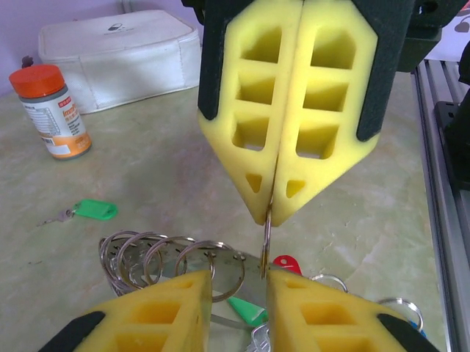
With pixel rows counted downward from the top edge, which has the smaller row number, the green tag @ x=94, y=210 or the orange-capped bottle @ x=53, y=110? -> The orange-capped bottle
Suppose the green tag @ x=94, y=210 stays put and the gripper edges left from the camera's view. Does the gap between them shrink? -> Yes
